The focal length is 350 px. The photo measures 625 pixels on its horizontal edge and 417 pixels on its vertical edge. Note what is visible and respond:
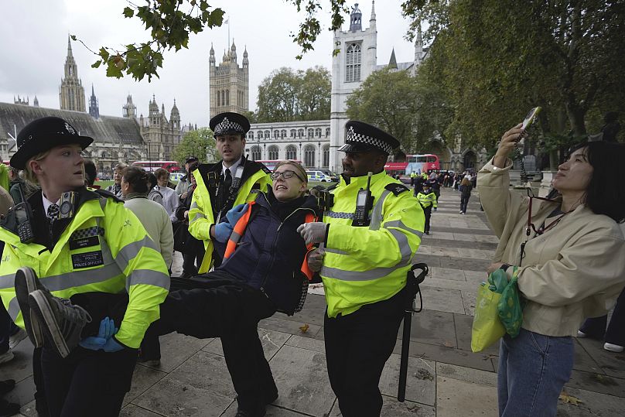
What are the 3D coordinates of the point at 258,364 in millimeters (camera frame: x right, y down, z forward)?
(-421, 1219, 2721)

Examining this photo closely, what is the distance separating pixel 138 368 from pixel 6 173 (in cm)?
260

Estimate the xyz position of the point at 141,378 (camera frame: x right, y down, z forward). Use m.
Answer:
(-1.57, 1.56, 3.17)

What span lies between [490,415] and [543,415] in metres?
1.01

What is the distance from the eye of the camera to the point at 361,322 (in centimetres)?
213

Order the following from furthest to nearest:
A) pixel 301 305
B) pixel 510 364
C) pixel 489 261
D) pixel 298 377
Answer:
pixel 489 261 → pixel 298 377 → pixel 301 305 → pixel 510 364

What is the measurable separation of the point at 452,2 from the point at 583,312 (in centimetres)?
1437

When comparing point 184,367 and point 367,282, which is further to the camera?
point 184,367

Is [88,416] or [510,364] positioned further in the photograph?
[510,364]

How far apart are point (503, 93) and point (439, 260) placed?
5097mm

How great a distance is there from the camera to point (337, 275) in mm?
2148

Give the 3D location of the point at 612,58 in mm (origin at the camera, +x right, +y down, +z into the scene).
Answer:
(8474, -4242, 9812)

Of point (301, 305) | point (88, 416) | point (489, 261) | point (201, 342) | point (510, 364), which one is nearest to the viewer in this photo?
point (88, 416)

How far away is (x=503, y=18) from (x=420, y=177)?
8.55 m

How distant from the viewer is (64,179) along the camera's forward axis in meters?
1.82

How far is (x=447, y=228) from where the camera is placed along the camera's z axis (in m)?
11.9

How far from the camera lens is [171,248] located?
12.3 feet

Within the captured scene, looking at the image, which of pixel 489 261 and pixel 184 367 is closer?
pixel 184 367

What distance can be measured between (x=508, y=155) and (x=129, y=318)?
7.58ft

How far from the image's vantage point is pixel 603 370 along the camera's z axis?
3.38m

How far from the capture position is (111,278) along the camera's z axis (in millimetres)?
1785

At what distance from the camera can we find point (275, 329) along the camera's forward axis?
4.18 m

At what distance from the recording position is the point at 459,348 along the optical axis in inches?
149
